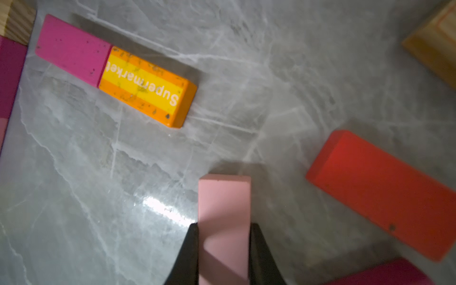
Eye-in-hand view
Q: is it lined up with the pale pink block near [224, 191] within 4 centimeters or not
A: yes
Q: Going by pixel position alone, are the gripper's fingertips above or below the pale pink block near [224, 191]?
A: The gripper's fingertips appear below the pale pink block near [224, 191] in the photo.
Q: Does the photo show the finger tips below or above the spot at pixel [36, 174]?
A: The finger tips appear below the spot at pixel [36, 174] in the photo.
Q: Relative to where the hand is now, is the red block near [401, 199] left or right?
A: Right, judging by the image.
